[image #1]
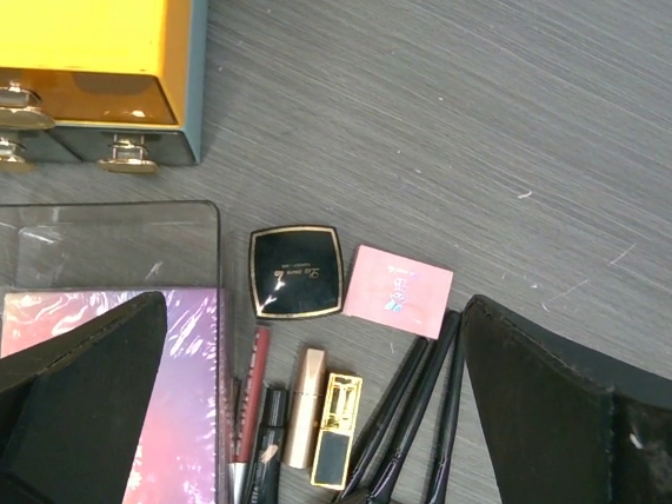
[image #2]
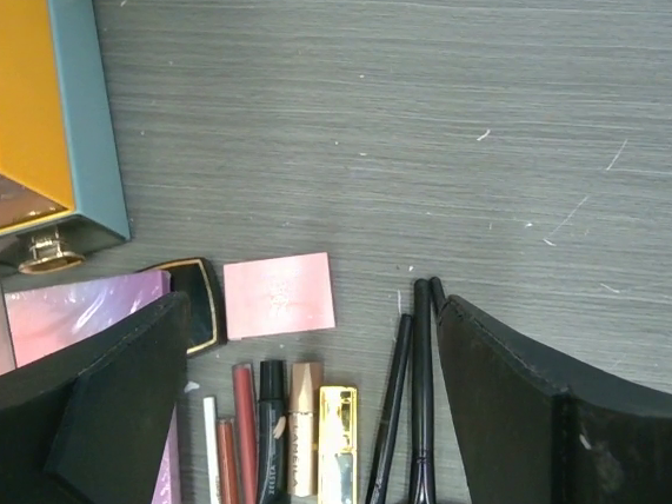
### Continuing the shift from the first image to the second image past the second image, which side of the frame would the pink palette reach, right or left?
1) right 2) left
2) left

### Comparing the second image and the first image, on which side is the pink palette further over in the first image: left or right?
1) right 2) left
1) right

